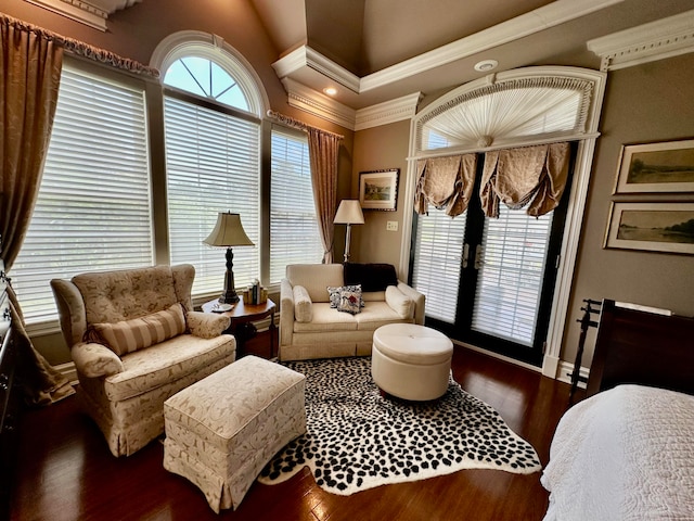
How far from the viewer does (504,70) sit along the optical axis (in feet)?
8.73

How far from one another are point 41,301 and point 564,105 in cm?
433

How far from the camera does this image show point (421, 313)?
283 cm

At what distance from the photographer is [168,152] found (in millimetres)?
2463

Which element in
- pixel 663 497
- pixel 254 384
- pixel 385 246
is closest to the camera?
pixel 663 497

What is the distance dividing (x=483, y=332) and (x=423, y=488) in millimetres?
1957

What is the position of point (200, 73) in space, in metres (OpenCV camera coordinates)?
(-1.34, -1.71, 2.62)

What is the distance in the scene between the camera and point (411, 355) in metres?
1.94

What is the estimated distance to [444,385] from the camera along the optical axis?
204 centimetres

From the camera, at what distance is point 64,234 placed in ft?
6.68

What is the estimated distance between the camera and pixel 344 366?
257cm

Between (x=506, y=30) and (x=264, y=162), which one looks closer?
(x=506, y=30)

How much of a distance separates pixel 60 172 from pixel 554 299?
4.00 metres

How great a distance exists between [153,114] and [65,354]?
195 cm

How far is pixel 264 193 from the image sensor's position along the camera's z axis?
10.4ft

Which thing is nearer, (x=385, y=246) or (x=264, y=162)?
(x=264, y=162)

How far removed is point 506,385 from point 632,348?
1.18m

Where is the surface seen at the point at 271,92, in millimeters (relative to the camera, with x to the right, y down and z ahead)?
(-799, -1776, 3041)

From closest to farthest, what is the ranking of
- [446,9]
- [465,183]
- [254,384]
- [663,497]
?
[663,497], [254,384], [446,9], [465,183]

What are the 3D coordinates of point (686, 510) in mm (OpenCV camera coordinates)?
(814, 599, 687)

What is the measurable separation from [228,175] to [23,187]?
1.42 metres

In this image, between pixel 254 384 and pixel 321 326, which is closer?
pixel 254 384

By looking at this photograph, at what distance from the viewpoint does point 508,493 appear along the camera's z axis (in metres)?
1.46
